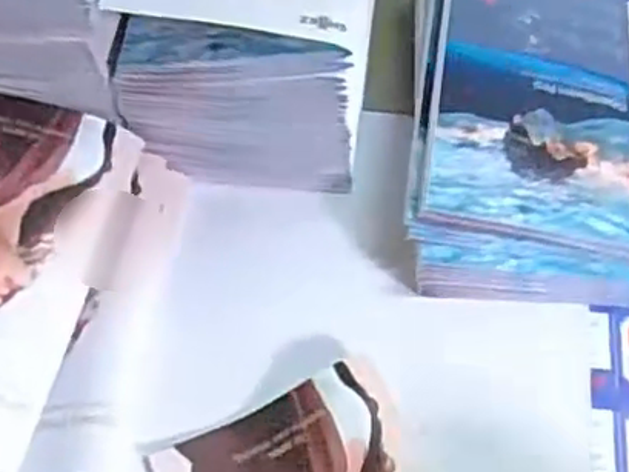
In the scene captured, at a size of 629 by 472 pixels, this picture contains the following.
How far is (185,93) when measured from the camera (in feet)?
1.306

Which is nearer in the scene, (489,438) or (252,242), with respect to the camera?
(489,438)

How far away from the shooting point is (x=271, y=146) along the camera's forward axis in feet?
1.342

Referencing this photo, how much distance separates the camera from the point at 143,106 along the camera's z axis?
40.6 centimetres

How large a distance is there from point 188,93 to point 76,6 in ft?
0.202

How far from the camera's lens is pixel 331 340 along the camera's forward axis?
1.274 ft

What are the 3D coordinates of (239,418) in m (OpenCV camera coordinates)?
(-0.031, 0.076, 0.369)

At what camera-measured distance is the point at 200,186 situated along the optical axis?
1.410 ft

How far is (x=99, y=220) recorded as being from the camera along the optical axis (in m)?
0.387

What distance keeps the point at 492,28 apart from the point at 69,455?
0.924 feet

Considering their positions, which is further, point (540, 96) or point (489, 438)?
point (540, 96)

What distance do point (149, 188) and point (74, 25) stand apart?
88 mm

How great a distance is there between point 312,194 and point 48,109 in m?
0.126

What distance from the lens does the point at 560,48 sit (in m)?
0.442

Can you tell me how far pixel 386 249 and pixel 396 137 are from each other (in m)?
0.065

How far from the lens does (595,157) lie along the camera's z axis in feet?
1.324

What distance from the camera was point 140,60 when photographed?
1.270ft

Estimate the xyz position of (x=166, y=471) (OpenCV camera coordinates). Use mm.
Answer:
(-59, 95, 358)

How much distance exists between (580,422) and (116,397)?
19.5cm

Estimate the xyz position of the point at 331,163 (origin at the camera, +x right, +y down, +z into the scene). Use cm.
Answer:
(0.8, -3.4, 41.7)
